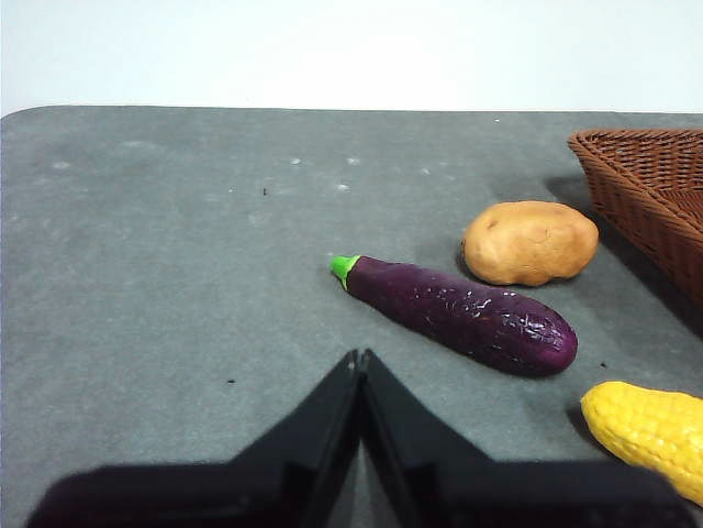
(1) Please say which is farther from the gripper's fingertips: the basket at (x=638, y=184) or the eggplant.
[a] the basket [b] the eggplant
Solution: [a] the basket
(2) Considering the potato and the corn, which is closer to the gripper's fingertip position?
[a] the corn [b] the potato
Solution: [a] the corn
